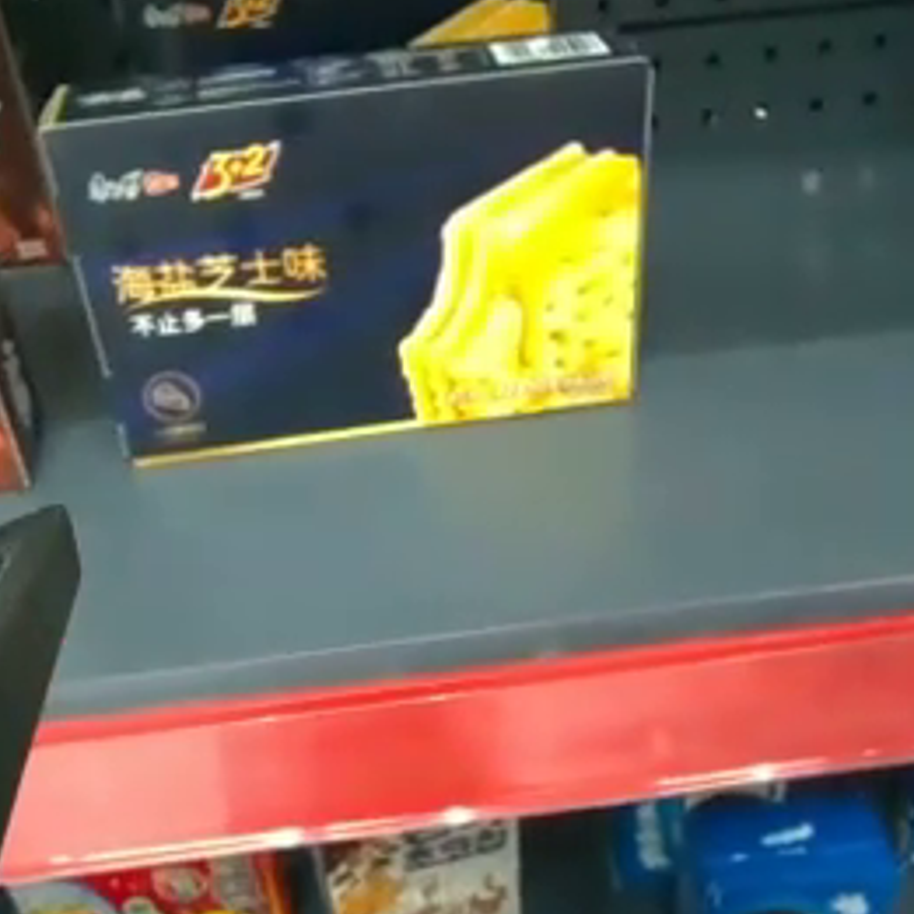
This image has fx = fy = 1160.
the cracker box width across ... 0.10 m
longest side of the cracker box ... 0.16 m
